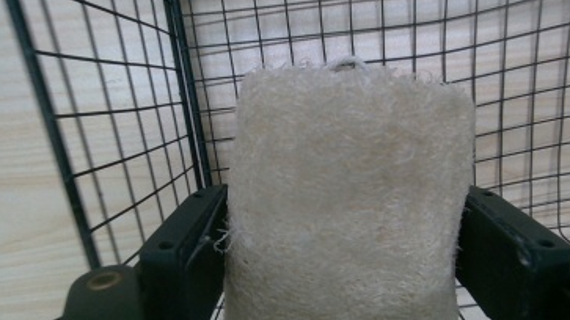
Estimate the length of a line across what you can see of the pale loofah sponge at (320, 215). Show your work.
Actual size: about 5.4 cm
Edge pixels: (230, 213), (459, 220)
Size in pixels = sqrt((459 - 230)^2 + (220 - 213)^2) = 229 px
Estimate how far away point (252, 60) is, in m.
0.14
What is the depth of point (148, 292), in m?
0.07
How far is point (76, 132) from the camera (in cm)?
15.4
